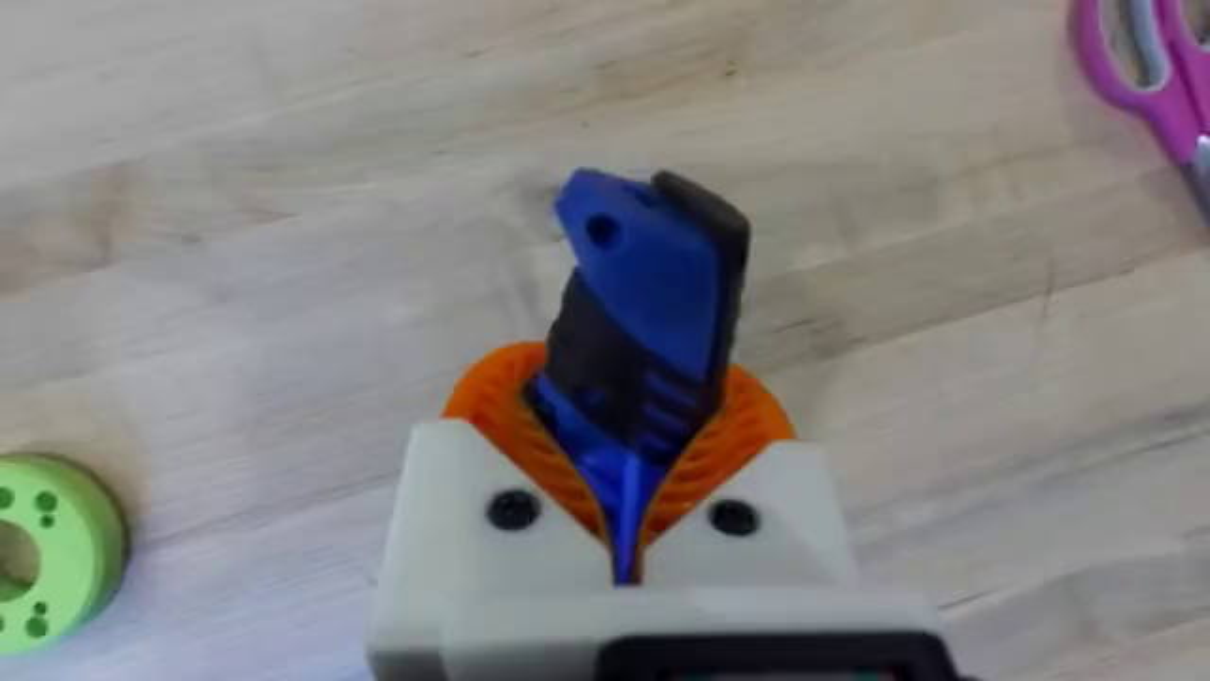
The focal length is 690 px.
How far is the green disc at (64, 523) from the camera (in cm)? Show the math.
Real size ≈ 7.8 cm
Endpoints: (64, 458), (64, 634)
Size in pixels = 634 - 458 = 176 px
Distance = focal length × real size / size in pixels = 690 × 7.8 / 176 = 30.6 cm
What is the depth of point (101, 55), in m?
0.329
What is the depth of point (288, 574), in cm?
33.4
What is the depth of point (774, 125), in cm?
34.9
